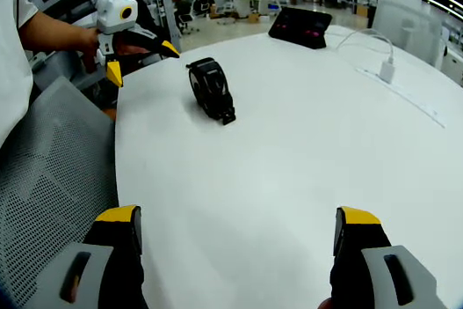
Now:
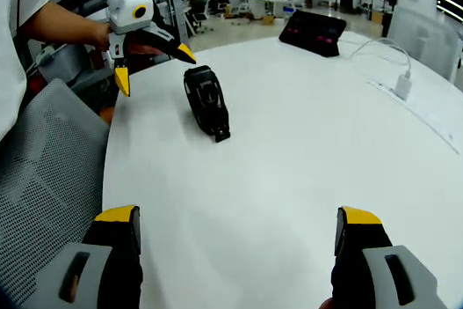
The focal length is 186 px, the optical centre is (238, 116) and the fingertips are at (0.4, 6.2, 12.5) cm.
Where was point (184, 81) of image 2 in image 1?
[190, 72]
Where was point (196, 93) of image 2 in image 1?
[203, 81]
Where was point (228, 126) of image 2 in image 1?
[233, 109]
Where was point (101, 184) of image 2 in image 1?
[111, 179]
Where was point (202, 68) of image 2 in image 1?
[206, 59]
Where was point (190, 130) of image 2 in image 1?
[195, 118]
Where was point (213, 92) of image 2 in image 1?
[220, 80]
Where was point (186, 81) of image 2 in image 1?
[192, 71]
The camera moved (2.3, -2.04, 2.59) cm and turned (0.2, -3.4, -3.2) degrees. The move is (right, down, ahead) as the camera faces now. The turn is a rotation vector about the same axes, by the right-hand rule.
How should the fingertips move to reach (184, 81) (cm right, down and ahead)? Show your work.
In image 1: (190, 72)
Lens distortion: small
Corrected for the turn = (190, 72) rotated by (-0.2, 3.4, 3.2) degrees = (204, 71)
Parallax in x = 204 − 184 = 20 px
Pixels from centre = 204 − 238 = -34 px
Depth = (focal length × move right − pixels from centre × move ahead) / parallax = (186 × 2.3 − (-34) × 2.59) / 20 = (427.8 − (-88.06)) / 20 = 515.86 / 20 = 25.8 cm
Right of the camera ≈ -7.7 cm
Down from the camera ≈ -5.0 cm
Offset = (right, down, depth) − fingertips = (-7.7, -5.0, 25.8) − (0.4, 6.2, 12.5) = (-8.1, -11.2, 13.3) cm
Between the fingers? no
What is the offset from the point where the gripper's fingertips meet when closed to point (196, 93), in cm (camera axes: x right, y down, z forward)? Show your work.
In image 1: (203, 81)
Lens distortion: small
Corrected for the turn = (203, 81) rotated by (-0.2, 3.4, 3.2) degrees = (216, 80)
Parallax in x = 216 − 196 = 20 px
Pixels from centre = 216 − 238 = -22 px
Depth = (focal length × move right − pixels from centre × move ahead) / parallax = (186 × 2.3 − (-22) × 2.59) / 20 = (427.8 − (-56.98)) / 20 = 484.78 / 20 = 24.2 cm
Right of the camera = (x − centre x) × depth / focal length = (196 − 238) × 24.2 / 186 = -5.5 cm
Down from the camera = (y − centre y) × depth / focal length = (93 − 116) × 24.2 / 186 = -3.0 cm
Offset = (right, down, depth) − fingertips = (-5.5, -3.0, 24.2) − (0.4, 6.2, 12.5) = (-5.9, -9.2, 11.7) cm
Between the fingers? no
